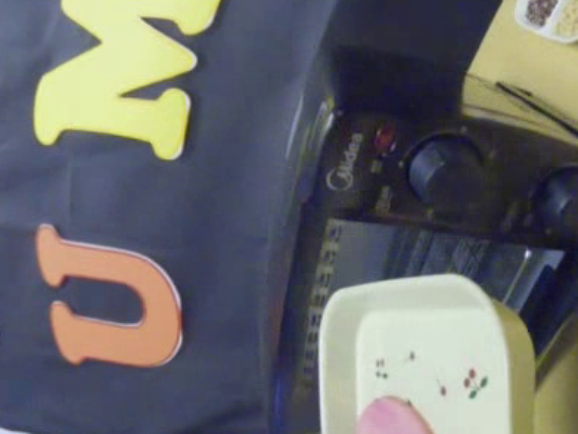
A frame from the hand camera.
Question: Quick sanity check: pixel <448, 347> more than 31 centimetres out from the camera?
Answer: No

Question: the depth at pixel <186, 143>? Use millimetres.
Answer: About 731 millimetres

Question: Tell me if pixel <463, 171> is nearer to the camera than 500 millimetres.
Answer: Yes

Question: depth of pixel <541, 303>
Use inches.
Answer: About 11 inches

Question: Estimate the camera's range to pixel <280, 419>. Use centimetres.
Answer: About 33 centimetres

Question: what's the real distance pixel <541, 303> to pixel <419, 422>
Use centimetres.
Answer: About 17 centimetres

